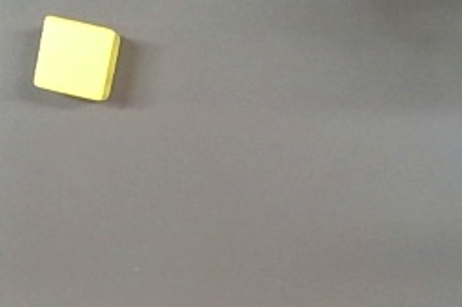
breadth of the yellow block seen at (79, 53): 2.1 in
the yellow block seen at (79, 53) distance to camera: 19.2 in
